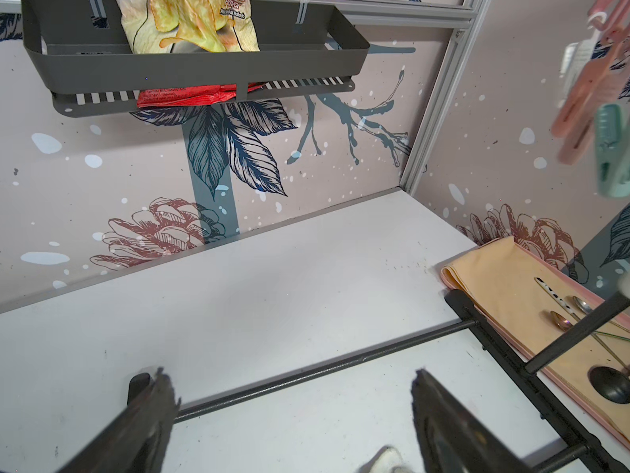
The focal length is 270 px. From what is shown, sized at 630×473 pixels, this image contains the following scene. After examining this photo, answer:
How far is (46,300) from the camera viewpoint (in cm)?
43.8

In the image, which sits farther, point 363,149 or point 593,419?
point 363,149

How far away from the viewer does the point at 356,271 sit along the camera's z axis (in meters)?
0.593

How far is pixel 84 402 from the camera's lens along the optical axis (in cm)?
34.5

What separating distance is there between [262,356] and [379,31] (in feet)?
2.146

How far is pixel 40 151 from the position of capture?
0.371 meters

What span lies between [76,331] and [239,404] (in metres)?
0.297

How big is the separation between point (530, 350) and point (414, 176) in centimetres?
53.4

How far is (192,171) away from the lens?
1.725 feet

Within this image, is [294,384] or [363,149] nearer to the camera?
[294,384]

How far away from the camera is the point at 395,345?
1.557 feet

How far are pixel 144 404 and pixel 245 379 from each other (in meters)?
0.368

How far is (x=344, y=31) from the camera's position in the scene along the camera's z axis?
1.391 ft

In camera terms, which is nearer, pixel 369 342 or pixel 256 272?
pixel 369 342

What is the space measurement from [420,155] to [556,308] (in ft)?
1.564

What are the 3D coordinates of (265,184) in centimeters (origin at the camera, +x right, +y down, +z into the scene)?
(-12.3, -12.0, 64.4)

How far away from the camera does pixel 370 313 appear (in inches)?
20.55

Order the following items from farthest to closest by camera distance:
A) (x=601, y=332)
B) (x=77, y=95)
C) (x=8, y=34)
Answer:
(x=601, y=332)
(x=8, y=34)
(x=77, y=95)

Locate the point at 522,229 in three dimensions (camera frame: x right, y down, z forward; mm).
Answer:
(495, -17, 695)

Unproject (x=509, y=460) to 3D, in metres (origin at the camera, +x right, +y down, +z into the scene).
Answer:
(0.044, 0.047, 0.066)

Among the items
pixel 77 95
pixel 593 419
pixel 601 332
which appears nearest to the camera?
pixel 77 95

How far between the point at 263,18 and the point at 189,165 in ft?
0.907

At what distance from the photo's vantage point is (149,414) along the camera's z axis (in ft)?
0.247
